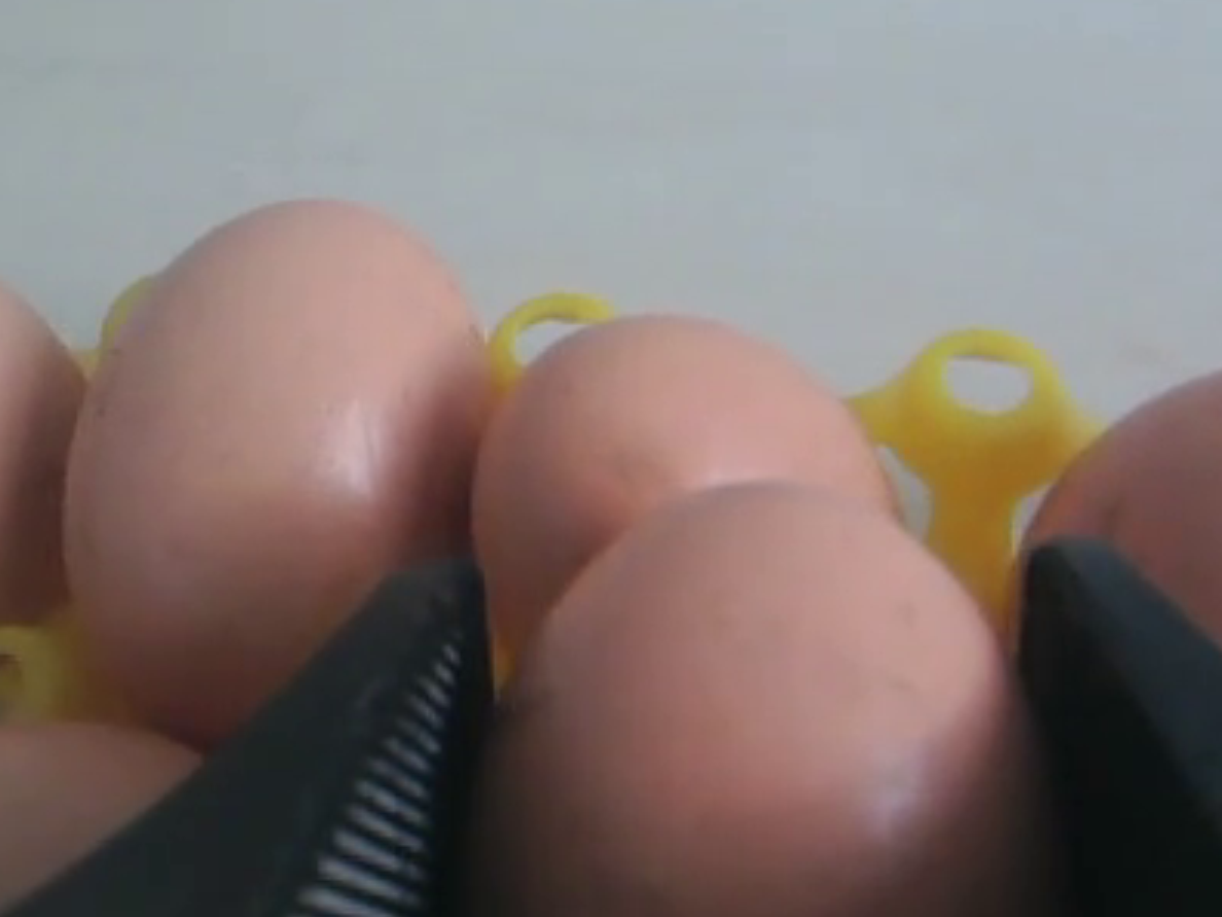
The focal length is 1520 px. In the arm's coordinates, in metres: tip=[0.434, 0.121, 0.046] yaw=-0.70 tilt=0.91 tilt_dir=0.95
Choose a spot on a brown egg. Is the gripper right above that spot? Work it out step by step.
Brown egg: at (760, 816)
Where the gripper would land: (752, 667)
Error right in the picture ≈ 0.002 m
Error up in the picture ≈ -0.017 m
Picture right, in the arm's axes = (cos(yaw), sin(yaw)) = (cos(-0.70), sin(-0.70)) = (0.765, -0.644)
Picture up, in the arm's axes = (-sin(yaw), cos(yaw)) = (0.644, 0.765)
Move = error right × picture right + error up × picture up = 0.002 × (0.765, -0.644) + (-0.017) × (0.644, 0.765) = (-0.009, -0.014) m
Target = tip + move = (0.434, 0.121) + (-0.009, -0.014) = (0.425, 0.107) m
Distance to move = √((-0.009)² + (-0.014)²) = 0.017 m
Lined up (within 0.02 m)? 0.017 < 0.02, so yes
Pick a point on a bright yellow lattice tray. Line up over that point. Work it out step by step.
Bright yellow lattice tray: at (979, 461)
Where the gripper would land: (752, 667)
Error right in the picture ≈ 0.023 m
Error up in the picture ≈ 0.030 m
Picture right, in the arm's axes = (cos(yaw), sin(yaw)) = (cos(-0.70), sin(-0.70)) = (0.765, -0.644)
Picture up, in the arm's axes = (-sin(yaw), cos(yaw)) = (0.644, 0.765)
Move = error right × picture right + error up × picture up = 0.023 × (0.765, -0.644) + 0.030 × (0.644, 0.765) = (0.037, 0.008) m
Target = tip + move = (0.434, 0.121) + (0.037, 0.008) = (0.471, 0.129) m
Distance to move = √(0.037² + 0.008²) = 0.038 m
Lined up before moving (within 0.02 m)? 0.038 ≥ 0.02, so no
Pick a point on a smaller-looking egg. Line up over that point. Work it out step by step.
Smaller-looking egg: at (646, 409)
Where the gripper would land: (752, 667)
Error right in the picture ≈ -0.010 m
Error up in the picture ≈ 0.024 m
Picture right, in the arm's axes = (cos(yaw), sin(yaw)) = (cos(-0.70), sin(-0.70)) = (0.765, -0.644)
Picture up, in the arm's axes = (-sin(yaw), cos(yaw)) = (0.644, 0.765)
Move = error right × picture right + error up × picture up = -0.010 × (0.765, -0.644) + 0.024 × (0.644, 0.765) = (0.008, 0.025) m
Target = tip + move = (0.434, 0.121) + (0.008, 0.025) = (0.442, 0.146) m
Distance to move = √(0.008² + 0.025²) = 0.026 m
Lined up before moving (within 0.02 m)? 0.026 ≥ 0.02, so no
